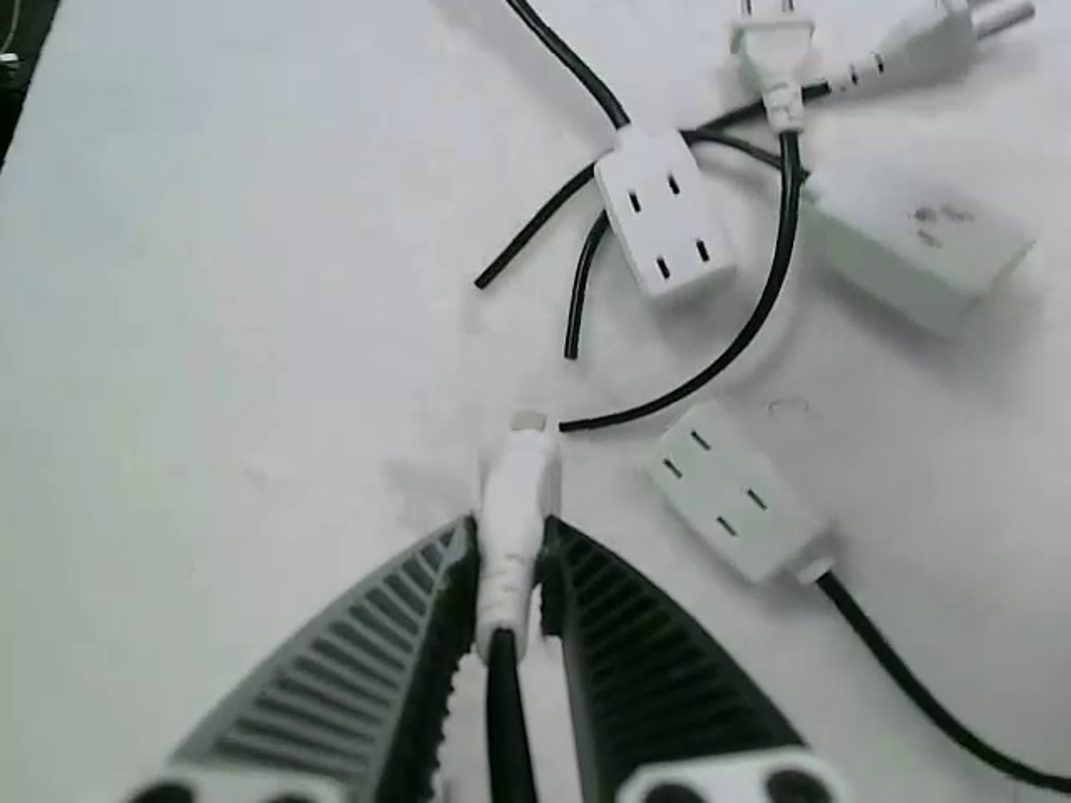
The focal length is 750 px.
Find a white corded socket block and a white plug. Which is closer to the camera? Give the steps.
White corded socket block: pixel (912, 241), depth ≈ 19.4 cm
White plug: pixel (522, 472), depth ≈ 12.9 cm
Compare the depths: 12.9 < 19.4
Closer to the camera: white plug
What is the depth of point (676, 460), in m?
0.233
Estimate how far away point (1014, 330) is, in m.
0.207
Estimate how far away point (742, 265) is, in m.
0.235
